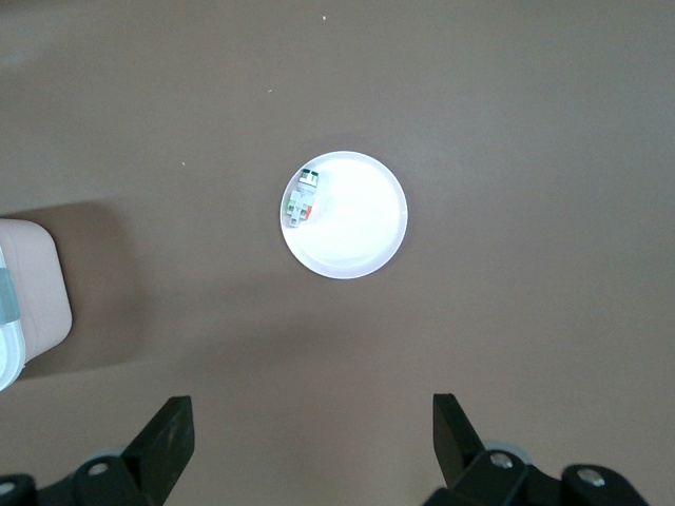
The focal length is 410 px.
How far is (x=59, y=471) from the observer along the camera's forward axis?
65.5cm

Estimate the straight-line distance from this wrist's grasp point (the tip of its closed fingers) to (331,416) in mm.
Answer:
511

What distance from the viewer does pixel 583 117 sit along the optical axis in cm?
58.6

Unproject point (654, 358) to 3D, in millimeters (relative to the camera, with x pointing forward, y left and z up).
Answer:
(619, -482, -160)

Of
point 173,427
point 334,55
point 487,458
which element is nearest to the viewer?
point 487,458

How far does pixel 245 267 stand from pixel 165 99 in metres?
0.27

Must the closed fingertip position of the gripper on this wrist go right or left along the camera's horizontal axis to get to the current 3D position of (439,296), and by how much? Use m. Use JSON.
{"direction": "right", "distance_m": 0.161}

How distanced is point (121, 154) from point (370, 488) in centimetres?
64.5

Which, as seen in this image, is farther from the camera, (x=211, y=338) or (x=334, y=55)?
(x=211, y=338)

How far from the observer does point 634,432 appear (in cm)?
63.0

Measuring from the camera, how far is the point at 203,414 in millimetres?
640

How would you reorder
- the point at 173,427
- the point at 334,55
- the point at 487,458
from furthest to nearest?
the point at 334,55 > the point at 173,427 > the point at 487,458

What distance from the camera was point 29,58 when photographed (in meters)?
0.59

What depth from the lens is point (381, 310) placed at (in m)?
0.62

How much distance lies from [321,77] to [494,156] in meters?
0.28

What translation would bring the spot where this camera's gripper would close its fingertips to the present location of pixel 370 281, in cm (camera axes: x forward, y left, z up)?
(45.3, -5.7, 1.9)

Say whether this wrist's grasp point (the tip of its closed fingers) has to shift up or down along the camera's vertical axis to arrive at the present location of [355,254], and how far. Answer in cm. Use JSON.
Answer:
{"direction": "up", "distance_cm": 6.0}

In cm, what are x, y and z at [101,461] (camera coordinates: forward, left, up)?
(10.6, 6.2, -5.4)

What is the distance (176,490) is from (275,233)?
1.472 feet

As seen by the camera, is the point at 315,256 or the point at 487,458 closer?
the point at 487,458

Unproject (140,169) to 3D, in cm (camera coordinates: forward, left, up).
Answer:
(60.6, 29.7, 12.8)

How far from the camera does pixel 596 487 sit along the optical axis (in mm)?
91

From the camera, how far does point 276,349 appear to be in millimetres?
629

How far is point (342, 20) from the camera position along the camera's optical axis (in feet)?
1.90

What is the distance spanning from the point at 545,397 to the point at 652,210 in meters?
0.32

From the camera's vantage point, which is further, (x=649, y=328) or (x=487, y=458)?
(x=649, y=328)

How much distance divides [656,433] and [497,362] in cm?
27.6
